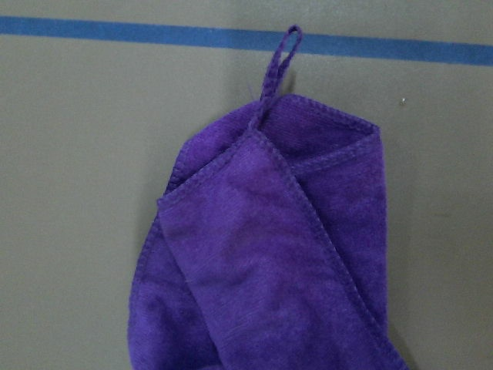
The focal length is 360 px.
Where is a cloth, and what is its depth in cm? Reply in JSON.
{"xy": [260, 270], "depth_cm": 16.1}
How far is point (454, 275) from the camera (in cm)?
17.3
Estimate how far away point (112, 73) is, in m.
0.188
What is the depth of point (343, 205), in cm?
16.6
